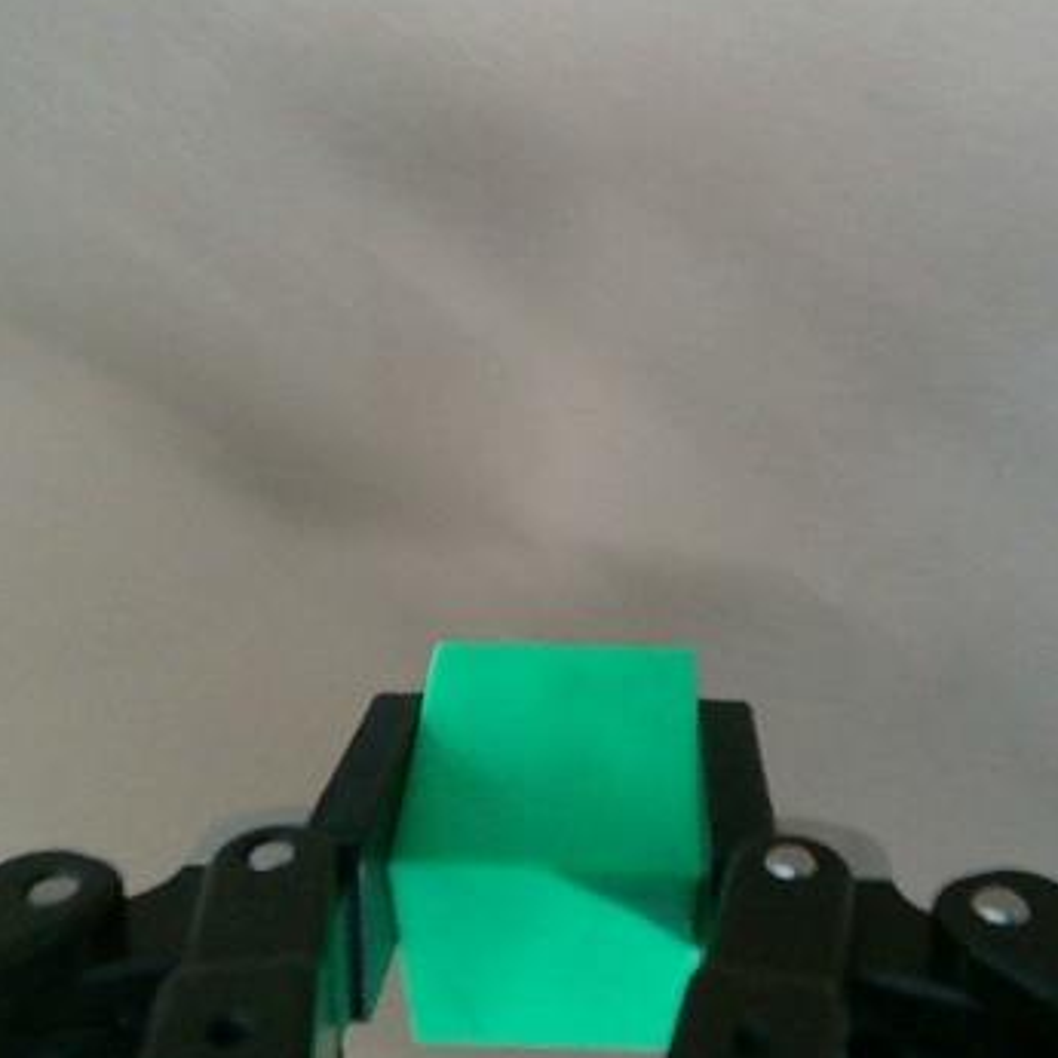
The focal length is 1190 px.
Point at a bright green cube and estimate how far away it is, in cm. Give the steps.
Location: (550, 829)
Edge pixels: (397, 840), (707, 852)
Size in the image = √((707 - 397)² + (852 - 840)²) = 310 px
Physical size ≈ 3.3 cm
Distance = focal length · physical size / size in the image = 1190 · 3.3 / 310 = 12.7 cm
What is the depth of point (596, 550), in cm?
21.1
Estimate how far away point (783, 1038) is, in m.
0.085
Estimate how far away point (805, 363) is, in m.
0.195
